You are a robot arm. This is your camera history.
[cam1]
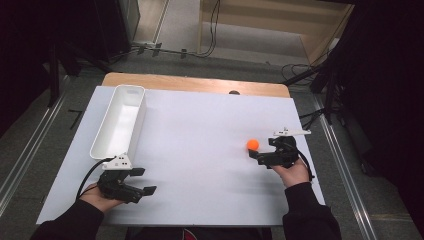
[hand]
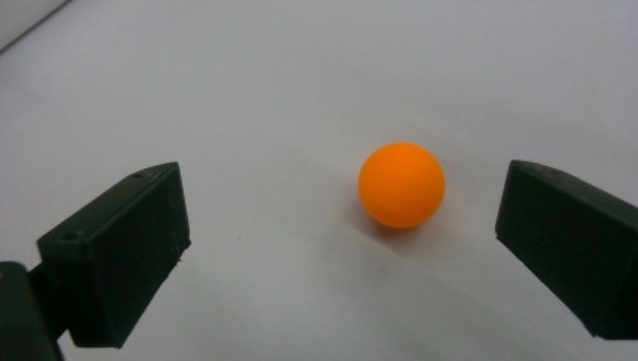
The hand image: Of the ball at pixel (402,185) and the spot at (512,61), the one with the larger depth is the spot at (512,61).
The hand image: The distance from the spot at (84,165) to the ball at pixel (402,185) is 8in.
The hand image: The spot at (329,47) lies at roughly 9in from the camera.
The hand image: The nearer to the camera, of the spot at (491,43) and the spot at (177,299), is the spot at (177,299).
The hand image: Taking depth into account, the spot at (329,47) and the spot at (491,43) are 4in apart.
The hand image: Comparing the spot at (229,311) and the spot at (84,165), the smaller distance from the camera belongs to the spot at (229,311).
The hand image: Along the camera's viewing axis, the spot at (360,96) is 8in out.
